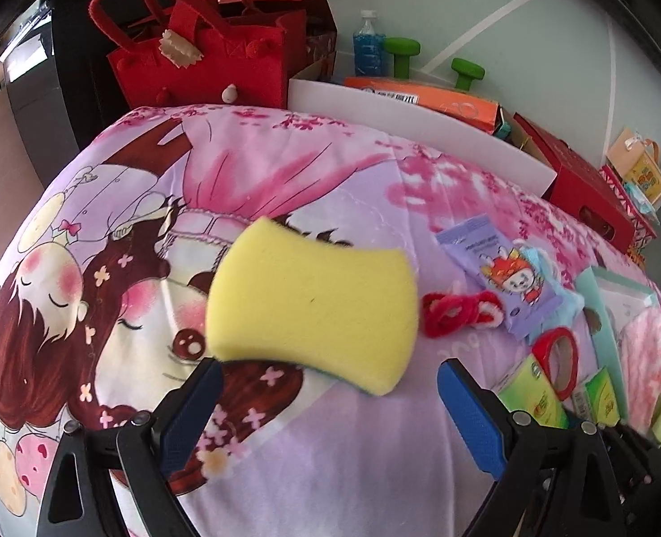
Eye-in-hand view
> Quick sanity check: the spot at pixel (218,388) more than 20 cm out from the camera?
A) No
B) Yes
A) No
> Find the depth of the yellow sponge near (315,322).
A) 3.0 cm
B) 23.2 cm
C) 5.9 cm
D) 11.7 cm
D) 11.7 cm
> How far is it from the yellow sponge near (315,322) over to the cartoon-print quilt near (330,470)?
A) 12.5 cm
B) 7.2 cm
C) 4.2 cm
D) 2.4 cm
B) 7.2 cm
> Does the cartoon-print quilt near (330,470) lie beyond 20 cm of the camera?
A) No
B) Yes
A) No
> Looking at this photo, is the spot at pixel (330,240) farther from the camera than the spot at pixel (362,377)?
A) No
B) Yes
B) Yes
> If I'm looking through this camera, how far away is the spot at pixel (459,156)?
A) 32.5 cm
B) 19.1 cm
A) 32.5 cm
